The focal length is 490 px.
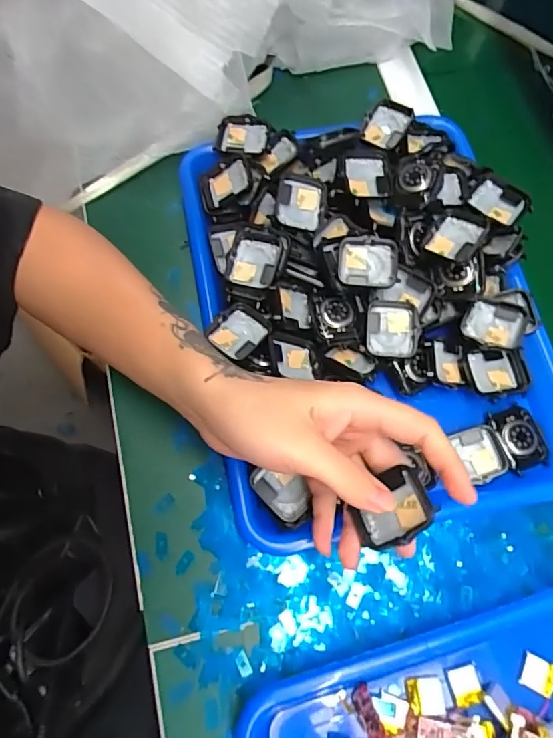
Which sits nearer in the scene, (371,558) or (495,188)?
(371,558)

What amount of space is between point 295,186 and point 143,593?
1.017ft

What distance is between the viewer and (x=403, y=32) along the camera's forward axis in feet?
1.558

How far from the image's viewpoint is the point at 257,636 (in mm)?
323

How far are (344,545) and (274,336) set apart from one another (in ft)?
0.485

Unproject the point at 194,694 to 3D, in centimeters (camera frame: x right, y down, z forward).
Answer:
(-5.2, 20.5, 31.1)

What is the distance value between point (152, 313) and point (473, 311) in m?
0.236

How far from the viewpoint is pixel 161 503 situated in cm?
35.1

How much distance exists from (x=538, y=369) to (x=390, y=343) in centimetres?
11.1

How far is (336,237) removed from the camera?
14.51 inches

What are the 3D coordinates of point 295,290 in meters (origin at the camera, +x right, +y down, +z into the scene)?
(0.014, -0.060, 0.374)

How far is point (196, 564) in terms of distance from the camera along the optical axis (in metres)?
0.338

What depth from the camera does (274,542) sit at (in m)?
0.320

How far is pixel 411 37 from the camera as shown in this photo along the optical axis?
1.582 feet

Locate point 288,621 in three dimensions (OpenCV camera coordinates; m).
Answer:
(0.008, 0.167, 0.326)

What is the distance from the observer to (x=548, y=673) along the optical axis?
314mm

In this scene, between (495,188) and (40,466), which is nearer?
(495,188)

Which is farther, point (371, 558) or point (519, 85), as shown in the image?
point (519, 85)

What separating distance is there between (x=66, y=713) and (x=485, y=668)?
333mm

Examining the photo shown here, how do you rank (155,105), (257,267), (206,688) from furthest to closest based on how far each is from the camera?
1. (155,105)
2. (257,267)
3. (206,688)

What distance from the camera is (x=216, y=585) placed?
33.2cm

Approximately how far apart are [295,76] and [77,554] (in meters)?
0.477

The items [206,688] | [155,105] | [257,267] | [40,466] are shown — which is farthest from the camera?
[40,466]
